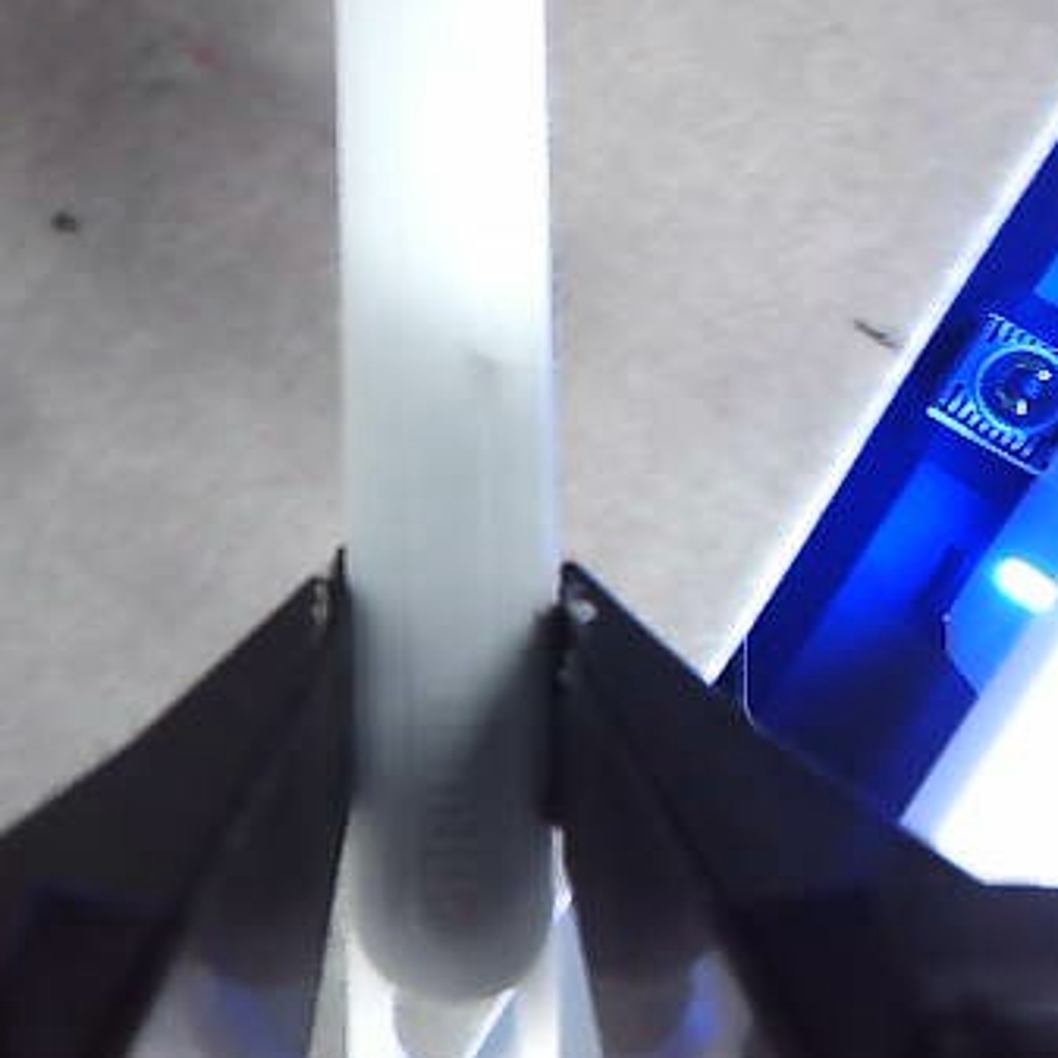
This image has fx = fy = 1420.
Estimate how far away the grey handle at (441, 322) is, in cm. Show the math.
Actual span ≈ 1.7 cm
Edge pixels: (339, 324), (550, 321)
Span in pixels = sqrt((550 - 339)^2 + (324 - 321)^2) = 211 px
Depth = focal length * actual span / span in pixels = 1420 * 1.7 / 211 = 11.4 cm
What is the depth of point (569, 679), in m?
0.111
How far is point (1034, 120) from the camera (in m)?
0.263
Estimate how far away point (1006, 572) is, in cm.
78.2
